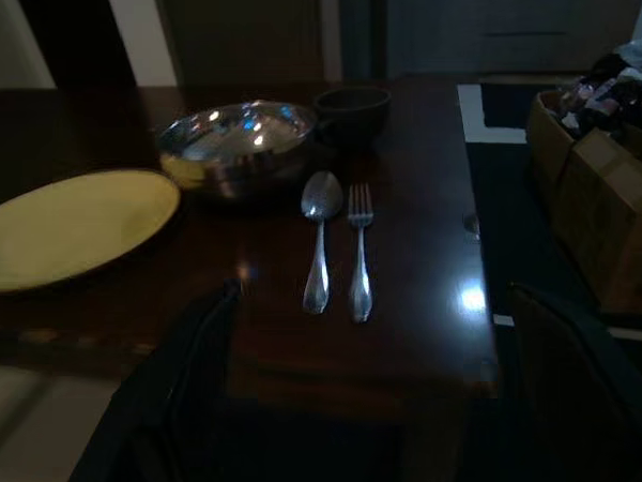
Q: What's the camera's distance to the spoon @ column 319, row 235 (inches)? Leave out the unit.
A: 15.8
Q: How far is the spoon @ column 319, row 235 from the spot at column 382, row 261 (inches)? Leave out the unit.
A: 2.7
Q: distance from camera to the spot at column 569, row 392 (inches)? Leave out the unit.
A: 3.1
